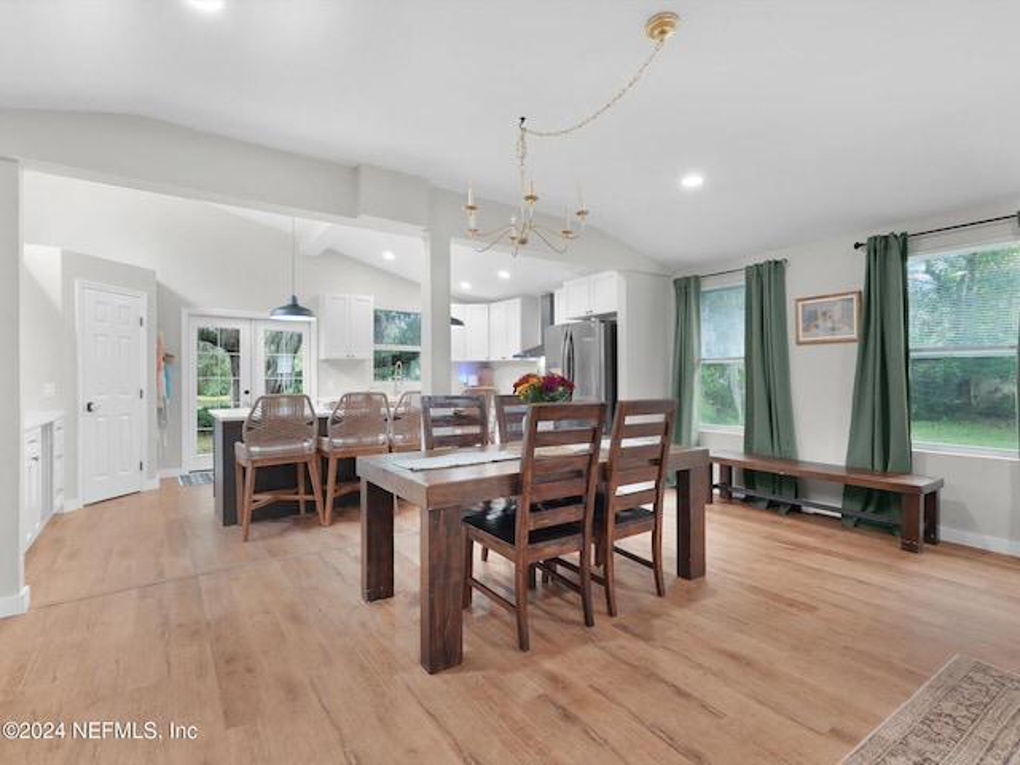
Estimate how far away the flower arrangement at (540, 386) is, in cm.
279.7
